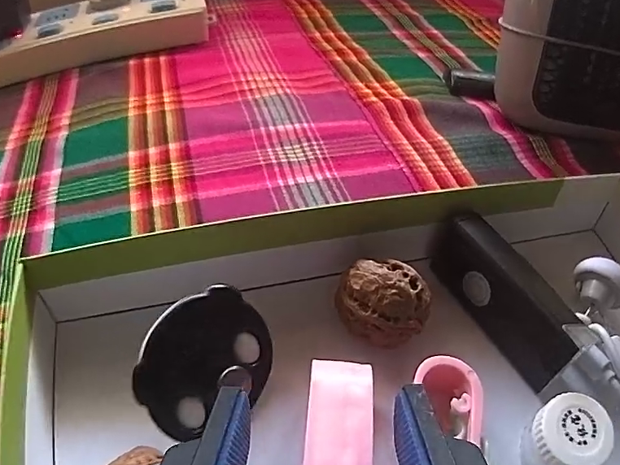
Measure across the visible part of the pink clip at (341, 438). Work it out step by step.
Physical size ≈ 1.8 cm
Opposite edges: (305, 436), (373, 441)
Size in the image = √((373 - 305)² + (441 - 436)²) = 68 px
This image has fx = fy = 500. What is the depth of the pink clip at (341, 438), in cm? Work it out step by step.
Depth = focal length × physical size / size in the image = 500 × 1.8 / 68 = 13.2 cm
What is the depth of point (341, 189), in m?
0.224
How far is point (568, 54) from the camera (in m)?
0.221
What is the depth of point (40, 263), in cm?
14.5
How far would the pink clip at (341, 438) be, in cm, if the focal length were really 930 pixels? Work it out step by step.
Depth = focal length × physical size / size in the image = 930 × 1.8 / 68 = 24.6 cm
